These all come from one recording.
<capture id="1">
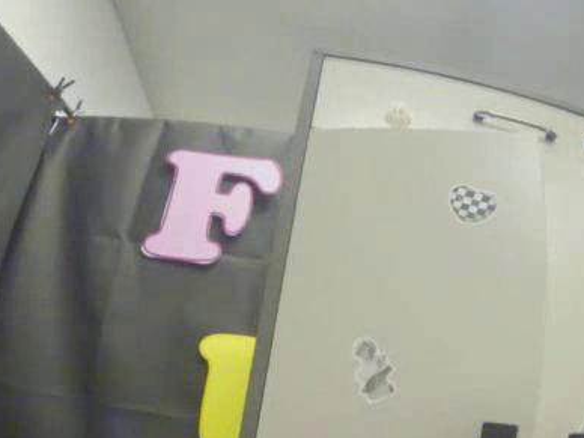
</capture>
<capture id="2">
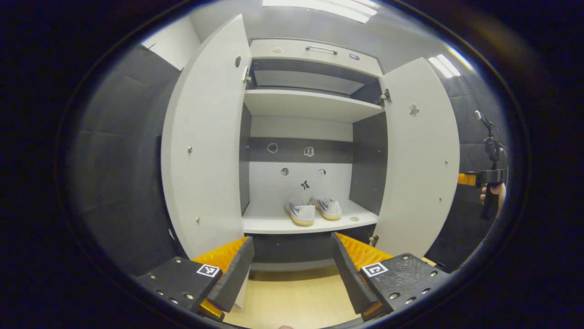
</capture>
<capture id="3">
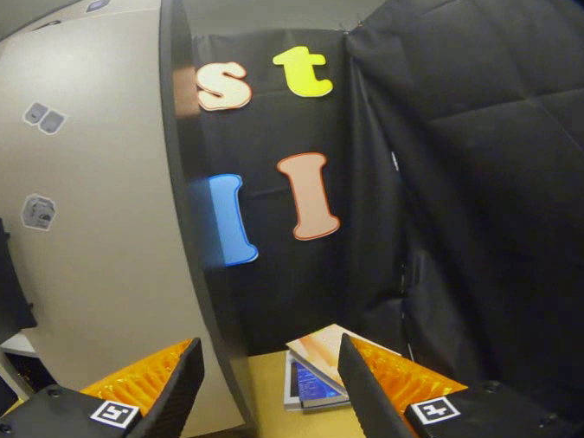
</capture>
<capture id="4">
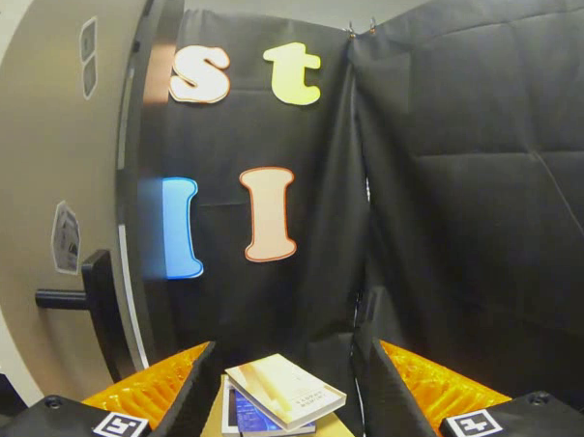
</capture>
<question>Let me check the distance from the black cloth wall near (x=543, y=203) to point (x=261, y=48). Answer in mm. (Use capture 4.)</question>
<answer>Around 946 mm.</answer>
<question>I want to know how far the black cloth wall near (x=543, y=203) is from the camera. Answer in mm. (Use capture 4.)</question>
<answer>Around 433 mm.</answer>
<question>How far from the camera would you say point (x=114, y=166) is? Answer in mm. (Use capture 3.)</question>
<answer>Around 260 mm.</answer>
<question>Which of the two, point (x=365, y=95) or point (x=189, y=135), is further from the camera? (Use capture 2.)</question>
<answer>Point (x=365, y=95).</answer>
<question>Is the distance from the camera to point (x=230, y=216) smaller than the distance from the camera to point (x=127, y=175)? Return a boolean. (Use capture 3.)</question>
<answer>False</answer>
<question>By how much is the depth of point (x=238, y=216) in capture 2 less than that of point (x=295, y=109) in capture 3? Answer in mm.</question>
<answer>448 mm.</answer>
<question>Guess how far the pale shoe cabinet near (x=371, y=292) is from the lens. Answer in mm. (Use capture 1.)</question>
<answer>Around 473 mm.</answer>
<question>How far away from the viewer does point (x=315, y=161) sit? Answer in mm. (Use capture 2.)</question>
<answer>Around 722 mm.</answer>
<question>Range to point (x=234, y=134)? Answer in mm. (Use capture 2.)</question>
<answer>Around 346 mm.</answer>
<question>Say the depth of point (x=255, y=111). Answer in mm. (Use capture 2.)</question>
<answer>Around 599 mm.</answer>
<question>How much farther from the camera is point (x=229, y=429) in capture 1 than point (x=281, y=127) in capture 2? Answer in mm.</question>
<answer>164 mm.</answer>
